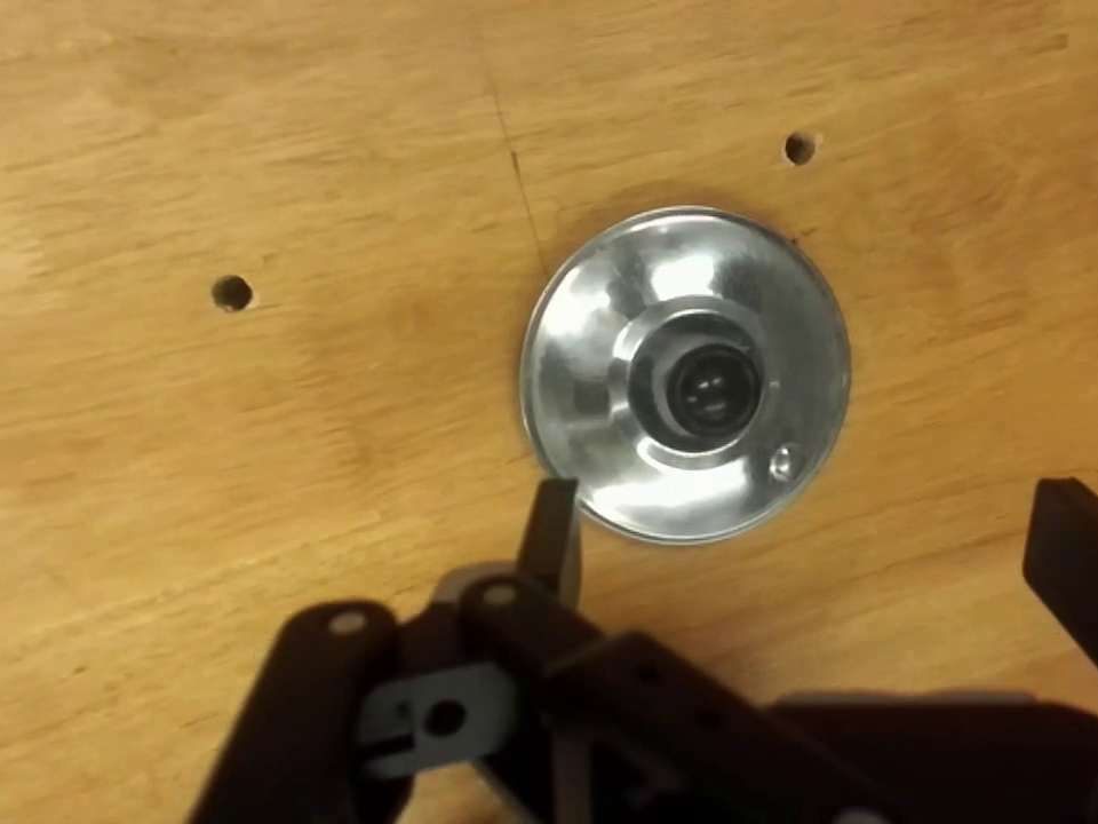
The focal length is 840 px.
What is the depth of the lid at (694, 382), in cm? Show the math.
Physical size ≈ 9.7 cm
Opposite edges: (571, 258), (801, 489)
Size in the image = √((801 − 571)² + (489 − 258)²) = 326 px
Distance from the camera = focal length × physical size ÷ size in the image = 840 × 9.7 ÷ 326 = 25.0 cm
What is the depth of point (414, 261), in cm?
22.8
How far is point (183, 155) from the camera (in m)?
0.214
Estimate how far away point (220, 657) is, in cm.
23.4
